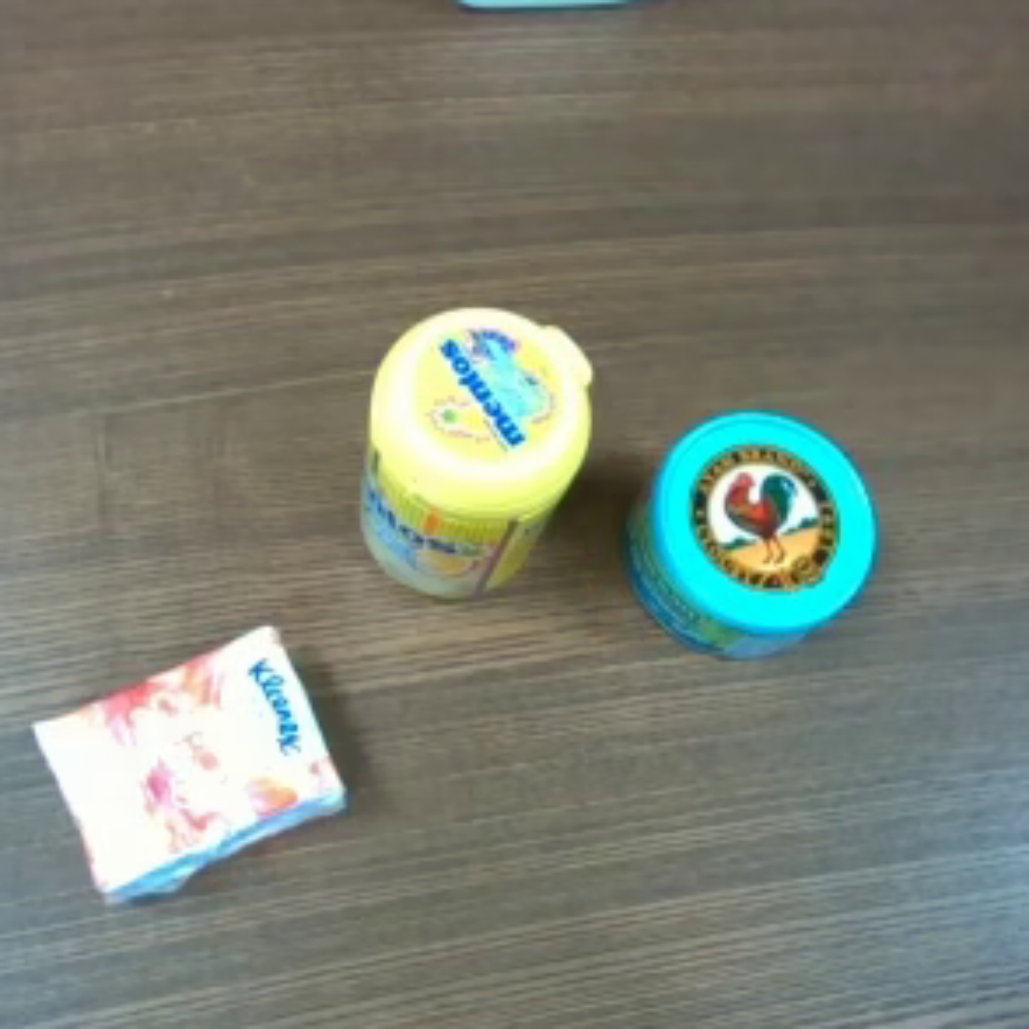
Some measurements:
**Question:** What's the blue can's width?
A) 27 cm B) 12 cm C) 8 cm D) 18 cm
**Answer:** C

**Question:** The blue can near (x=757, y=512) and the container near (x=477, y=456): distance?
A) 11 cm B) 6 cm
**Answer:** A

